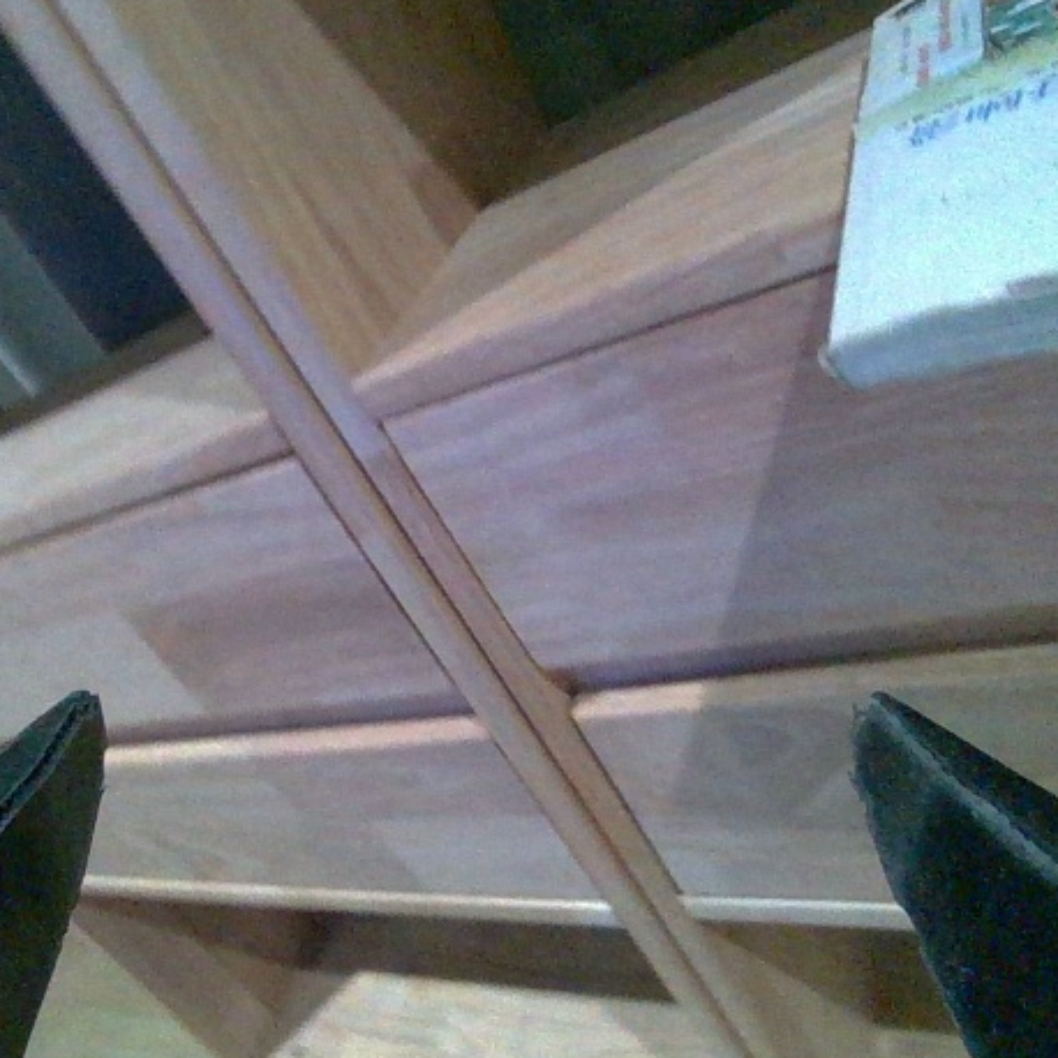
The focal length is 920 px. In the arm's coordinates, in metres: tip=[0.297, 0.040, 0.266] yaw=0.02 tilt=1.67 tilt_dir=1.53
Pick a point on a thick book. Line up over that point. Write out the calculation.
Thick book: pixel (1031, 58)
Where the gripper would land: (569, 880)
Error right in the picture ≈ 0.162 m
Error up in the picture ≈ 0.161 m
Picture right, in the arm's axes = (cos(yaw), sin(yaw)) = (cos(0.02), sin(0.02)) = (1.000, 0.020)
Picture up, in the arm's axes = (-sin(yaw), cos(yaw)) = (-0.020, 1.000)
Move = error right × picture right + error up × picture up = 0.162 × (1.000, 0.020) + 0.161 × (-0.020, 1.000) = (0.159, 0.164) m
New position = tip + move = (0.297, 0.040) + (0.159, 0.164) = (0.456, 0.204) m
Length of the move = √(0.159² + 0.164²) = 0.228 m
Lined up before moving (within 0.02 m)? 0.228 ≥ 0.02, so no
